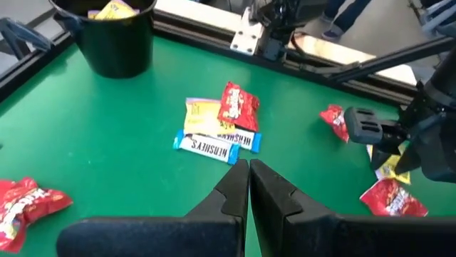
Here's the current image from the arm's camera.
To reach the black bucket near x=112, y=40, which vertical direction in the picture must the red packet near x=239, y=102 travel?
up
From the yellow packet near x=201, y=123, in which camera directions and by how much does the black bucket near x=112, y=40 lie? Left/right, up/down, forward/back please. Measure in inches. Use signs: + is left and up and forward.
(+4.9, +4.7, -1.0)
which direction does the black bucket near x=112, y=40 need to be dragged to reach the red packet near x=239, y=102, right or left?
right
